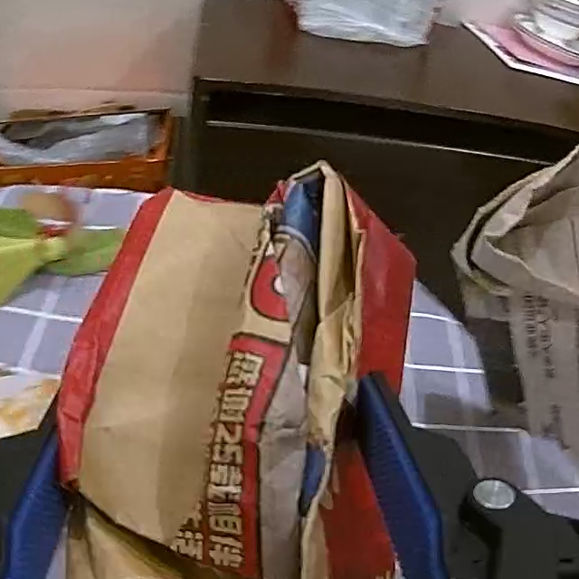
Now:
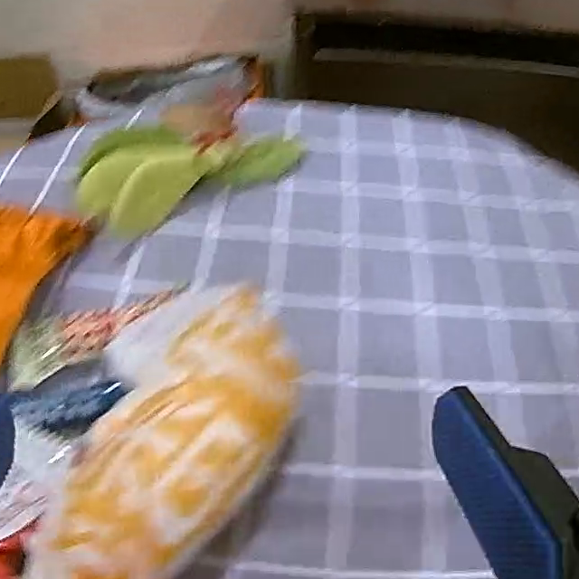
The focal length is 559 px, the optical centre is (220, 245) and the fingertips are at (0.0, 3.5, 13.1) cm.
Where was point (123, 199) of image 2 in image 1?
out of view
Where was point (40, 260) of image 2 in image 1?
out of view
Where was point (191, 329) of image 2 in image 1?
out of view
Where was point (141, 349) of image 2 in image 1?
out of view
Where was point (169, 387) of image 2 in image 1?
out of view
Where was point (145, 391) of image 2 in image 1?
out of view
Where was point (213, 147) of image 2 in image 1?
[53, 239]
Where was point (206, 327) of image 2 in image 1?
[8, 410]
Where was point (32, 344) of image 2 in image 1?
out of view
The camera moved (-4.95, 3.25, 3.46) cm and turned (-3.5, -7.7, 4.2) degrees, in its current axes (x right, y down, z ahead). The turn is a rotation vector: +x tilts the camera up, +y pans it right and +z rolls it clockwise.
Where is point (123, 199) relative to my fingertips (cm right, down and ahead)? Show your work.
In image 1: out of view, so can't triangulate
Depth ≈ 25.2 cm
Right of the camera = (x − centre x) × depth ÷ focal length = (123 − 220) × 25.2 ÷ 559 = -4.4 cm
Down from the camera = (y − centre y) × depth ÷ focal length = (199 − 245) × 25.2 ÷ 559 = -2.1 cm
From the fingertips = (right, down, depth) − fingertips = (-4.4, -2.1, 25.2) − (0.0, 3.5, 13.1) = (-4.4, -5.6, 12.1) cm
Between the fingers? no
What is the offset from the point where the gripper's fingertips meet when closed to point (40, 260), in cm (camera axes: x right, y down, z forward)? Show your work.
In image 1: out of view, so can't triangulate
Depth ≈ 23.4 cm
Right of the camera ≈ -7.8 cm
Down from the camera ≈ 0.7 cm
From the fingertips = (right, down, depth) − fingertips = (-7.8, 0.7, 23.4) − (0.0, 3.5, 13.1) = (-7.8, -2.8, 10.3) cm
Between the fingers? no
